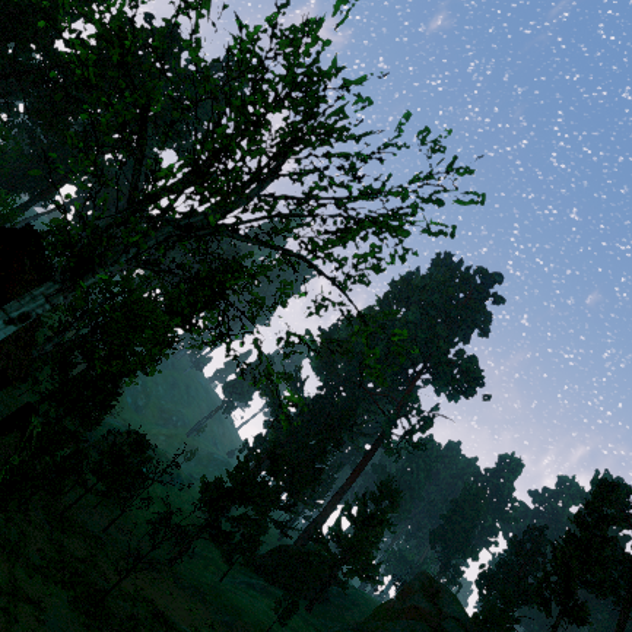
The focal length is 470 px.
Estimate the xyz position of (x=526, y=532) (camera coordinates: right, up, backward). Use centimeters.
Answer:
(3044, -3045, -6746)

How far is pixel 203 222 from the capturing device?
13.1 metres

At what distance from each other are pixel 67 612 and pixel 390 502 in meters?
43.9

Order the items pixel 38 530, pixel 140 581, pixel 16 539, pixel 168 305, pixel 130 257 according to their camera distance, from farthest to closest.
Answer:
pixel 168 305
pixel 140 581
pixel 38 530
pixel 16 539
pixel 130 257

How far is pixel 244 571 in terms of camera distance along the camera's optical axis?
2422 inches

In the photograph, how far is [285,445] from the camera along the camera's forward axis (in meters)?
73.6

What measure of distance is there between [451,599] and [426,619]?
9.50ft

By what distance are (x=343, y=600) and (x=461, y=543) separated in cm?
2183

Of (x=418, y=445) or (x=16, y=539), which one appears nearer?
(x=16, y=539)

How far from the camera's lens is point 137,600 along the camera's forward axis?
2683cm

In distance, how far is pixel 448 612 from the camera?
35794 millimetres

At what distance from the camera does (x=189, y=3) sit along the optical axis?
32.5ft

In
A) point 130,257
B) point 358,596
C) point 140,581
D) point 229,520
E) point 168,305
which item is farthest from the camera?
point 358,596

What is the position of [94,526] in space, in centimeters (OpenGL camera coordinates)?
(-1633, -1542, -3880)

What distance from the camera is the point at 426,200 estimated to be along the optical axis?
12.9 m

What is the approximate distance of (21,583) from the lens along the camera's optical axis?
18573 mm

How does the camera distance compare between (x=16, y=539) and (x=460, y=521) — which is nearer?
(x=16, y=539)

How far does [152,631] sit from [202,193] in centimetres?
2112

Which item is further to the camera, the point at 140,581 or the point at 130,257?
the point at 140,581

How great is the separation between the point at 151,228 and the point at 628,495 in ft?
205

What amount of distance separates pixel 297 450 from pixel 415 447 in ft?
56.6

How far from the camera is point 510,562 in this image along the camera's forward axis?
6511 cm

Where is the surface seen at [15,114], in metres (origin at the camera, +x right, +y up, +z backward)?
(-44.00, 30.33, -71.27)
